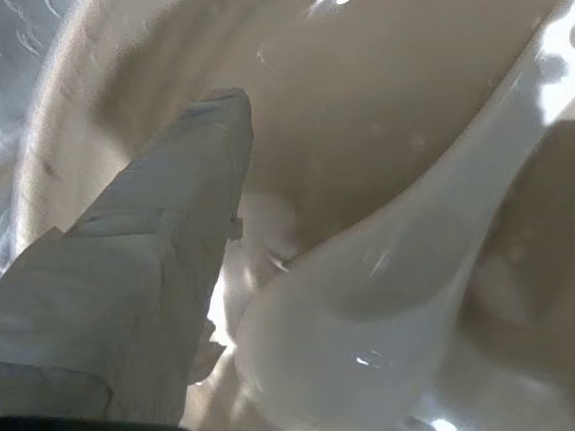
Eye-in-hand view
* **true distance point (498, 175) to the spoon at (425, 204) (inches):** 0.7
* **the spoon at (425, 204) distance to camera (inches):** 5.6
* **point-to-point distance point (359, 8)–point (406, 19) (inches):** 0.4
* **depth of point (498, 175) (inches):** 5.6
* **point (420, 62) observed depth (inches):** 5.9
